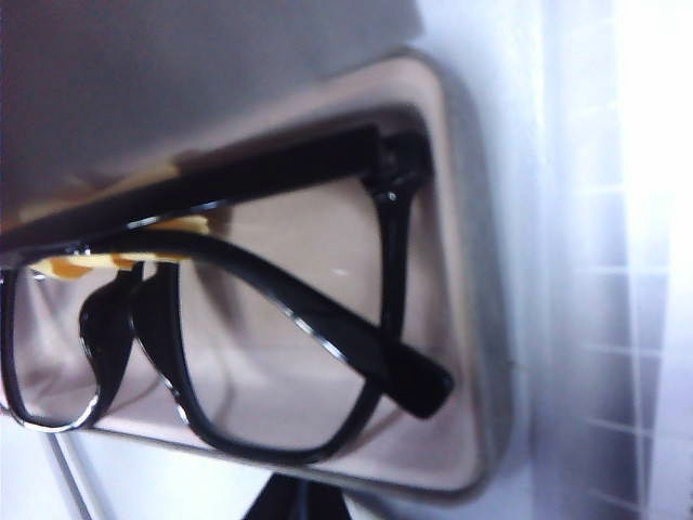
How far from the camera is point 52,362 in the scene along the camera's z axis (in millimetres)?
165

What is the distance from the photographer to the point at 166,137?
12.3 cm

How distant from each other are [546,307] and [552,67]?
3.5 centimetres

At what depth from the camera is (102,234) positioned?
101 millimetres

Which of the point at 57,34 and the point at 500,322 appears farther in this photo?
the point at 57,34

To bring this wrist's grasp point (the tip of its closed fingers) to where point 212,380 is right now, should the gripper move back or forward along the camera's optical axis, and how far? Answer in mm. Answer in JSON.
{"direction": "forward", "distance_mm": 27}

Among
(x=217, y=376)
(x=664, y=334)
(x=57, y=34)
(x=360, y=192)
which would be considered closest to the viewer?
(x=664, y=334)

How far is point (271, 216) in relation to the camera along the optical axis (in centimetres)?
10.4

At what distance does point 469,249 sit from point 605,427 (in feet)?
0.106

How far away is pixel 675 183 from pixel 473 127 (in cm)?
2.9

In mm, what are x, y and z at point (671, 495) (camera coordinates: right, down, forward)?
(43, 32, 66)

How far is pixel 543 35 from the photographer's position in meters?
0.072

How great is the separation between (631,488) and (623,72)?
0.189 feet

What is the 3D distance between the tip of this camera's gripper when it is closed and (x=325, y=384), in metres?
0.014

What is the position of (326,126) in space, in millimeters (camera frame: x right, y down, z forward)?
(-5, -25, 94)

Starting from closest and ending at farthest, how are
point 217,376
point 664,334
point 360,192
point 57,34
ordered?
point 664,334
point 360,192
point 217,376
point 57,34

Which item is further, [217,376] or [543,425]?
[217,376]

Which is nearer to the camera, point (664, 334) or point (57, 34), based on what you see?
point (664, 334)

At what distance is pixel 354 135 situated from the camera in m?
0.079

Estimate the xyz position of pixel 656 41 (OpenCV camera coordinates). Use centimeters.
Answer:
(4.0, -2.8, 6.4)

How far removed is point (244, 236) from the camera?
10.9 cm

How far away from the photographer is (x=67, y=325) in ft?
0.521

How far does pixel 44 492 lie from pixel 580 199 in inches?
7.95

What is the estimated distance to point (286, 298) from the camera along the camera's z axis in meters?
0.084

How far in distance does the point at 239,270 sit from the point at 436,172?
0.038 m

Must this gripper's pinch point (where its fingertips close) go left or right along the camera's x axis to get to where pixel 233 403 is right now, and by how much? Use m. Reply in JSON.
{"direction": "left", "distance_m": 0.020}

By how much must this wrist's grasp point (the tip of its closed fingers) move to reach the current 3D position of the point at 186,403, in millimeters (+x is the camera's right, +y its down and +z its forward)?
(-27, -6, 12)
